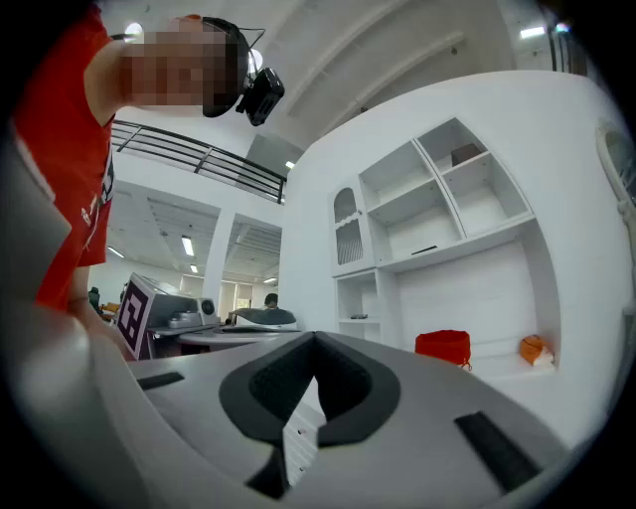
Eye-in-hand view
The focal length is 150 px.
**Question:** Distance of the point at (x=291, y=288) from the lens? Tell me briefly.
**Answer:** Around 1.65 m.

**Question:** Which one is more distant from the lens: the point at (x=357, y=189) or the point at (x=286, y=208)? Tell me briefly.
**Answer:** the point at (x=286, y=208)

**Question:** camera to the point at (x=201, y=213) longer than camera to the point at (x=330, y=118)? Reply YES or NO.
**Answer:** NO

**Question:** what depth is the point at (x=190, y=278) at
Tell me briefly.
**Answer:** Close to 4.37 m.

**Question:** How far does the camera sit from the point at (x=318, y=144)? Answer in a sentence.
**Answer:** Its depth is about 1.91 m.

